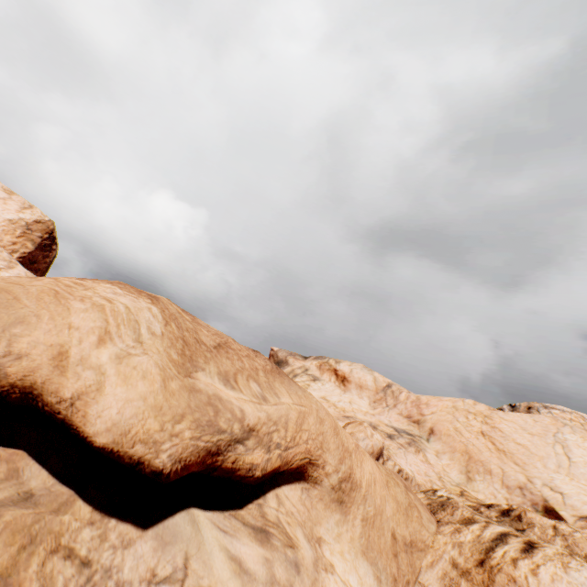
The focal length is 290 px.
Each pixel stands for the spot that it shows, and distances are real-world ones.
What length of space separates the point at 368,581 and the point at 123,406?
6701 mm

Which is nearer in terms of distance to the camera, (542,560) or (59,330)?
(59,330)

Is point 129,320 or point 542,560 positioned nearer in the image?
point 129,320

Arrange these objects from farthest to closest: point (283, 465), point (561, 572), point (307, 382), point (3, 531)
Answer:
point (307, 382) → point (561, 572) → point (283, 465) → point (3, 531)

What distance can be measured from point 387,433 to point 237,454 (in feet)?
67.0

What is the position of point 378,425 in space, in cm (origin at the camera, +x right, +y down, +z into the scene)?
(676, 1049, 2339)

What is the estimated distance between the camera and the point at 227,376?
6781 millimetres

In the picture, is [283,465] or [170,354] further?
[283,465]

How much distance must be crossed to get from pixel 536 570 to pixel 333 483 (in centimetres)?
521

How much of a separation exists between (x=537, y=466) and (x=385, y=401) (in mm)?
12497

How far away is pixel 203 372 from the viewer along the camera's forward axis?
20.7 ft

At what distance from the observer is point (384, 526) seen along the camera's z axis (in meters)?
7.90

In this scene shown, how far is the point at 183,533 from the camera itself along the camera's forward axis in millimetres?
5082

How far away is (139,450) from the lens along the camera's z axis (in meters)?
4.43

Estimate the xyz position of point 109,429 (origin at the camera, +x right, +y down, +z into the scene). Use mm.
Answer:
(-2734, 2025, 4363)

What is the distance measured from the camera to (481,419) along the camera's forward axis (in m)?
22.3

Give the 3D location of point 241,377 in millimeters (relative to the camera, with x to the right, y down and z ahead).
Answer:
(-1254, 2031, 7102)

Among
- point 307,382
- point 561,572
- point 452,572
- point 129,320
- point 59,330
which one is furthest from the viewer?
point 307,382

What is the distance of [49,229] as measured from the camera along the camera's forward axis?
2347 inches

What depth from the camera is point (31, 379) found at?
13.8 feet

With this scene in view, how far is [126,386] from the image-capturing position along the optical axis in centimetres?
474

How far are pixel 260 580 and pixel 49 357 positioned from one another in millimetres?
5024

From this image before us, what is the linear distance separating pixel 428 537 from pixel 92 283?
11.2 metres
